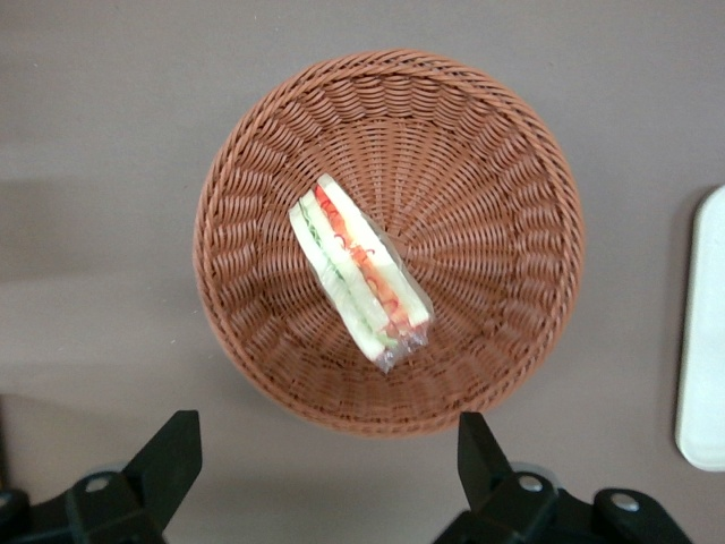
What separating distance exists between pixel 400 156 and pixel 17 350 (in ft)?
1.26

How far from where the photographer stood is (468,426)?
0.438 ft

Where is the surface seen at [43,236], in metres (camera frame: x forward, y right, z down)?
(0.380, -0.280, -0.036)

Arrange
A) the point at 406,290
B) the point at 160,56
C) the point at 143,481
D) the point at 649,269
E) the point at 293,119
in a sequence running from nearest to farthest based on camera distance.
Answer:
1. the point at 143,481
2. the point at 406,290
3. the point at 293,119
4. the point at 160,56
5. the point at 649,269

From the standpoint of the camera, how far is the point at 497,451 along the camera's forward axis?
120 millimetres

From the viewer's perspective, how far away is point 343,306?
0.28 meters

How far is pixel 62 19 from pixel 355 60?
0.24 metres

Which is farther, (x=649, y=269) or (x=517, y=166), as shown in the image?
(x=649, y=269)

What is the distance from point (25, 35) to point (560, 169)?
42.7 centimetres

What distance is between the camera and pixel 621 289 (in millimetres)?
388

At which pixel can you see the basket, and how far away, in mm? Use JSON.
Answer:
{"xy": [499, 171], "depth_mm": 353}

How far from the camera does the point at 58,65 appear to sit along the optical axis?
0.35 meters

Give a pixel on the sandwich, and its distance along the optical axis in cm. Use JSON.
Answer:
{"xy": [361, 270], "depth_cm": 28.4}

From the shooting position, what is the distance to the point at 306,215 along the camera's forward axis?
1.073 feet

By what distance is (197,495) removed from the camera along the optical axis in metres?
0.43

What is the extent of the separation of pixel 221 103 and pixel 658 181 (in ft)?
1.22

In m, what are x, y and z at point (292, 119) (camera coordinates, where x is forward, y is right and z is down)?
(0.324, -0.054, -0.117)

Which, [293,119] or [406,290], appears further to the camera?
[293,119]

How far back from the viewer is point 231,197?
33.1 cm
